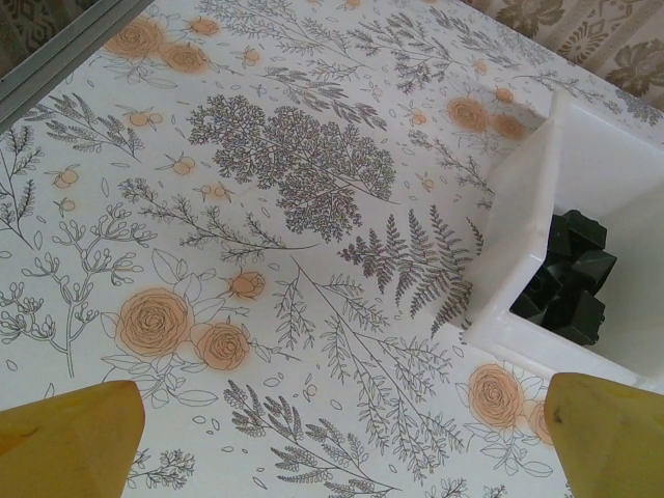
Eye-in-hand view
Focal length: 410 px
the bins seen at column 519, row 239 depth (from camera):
0.232 m
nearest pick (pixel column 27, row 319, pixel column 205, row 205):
pixel column 27, row 319
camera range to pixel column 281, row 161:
0.293 m
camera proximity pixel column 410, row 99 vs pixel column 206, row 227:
pixel column 206, row 227
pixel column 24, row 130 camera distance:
0.254 m
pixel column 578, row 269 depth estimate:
0.283 m
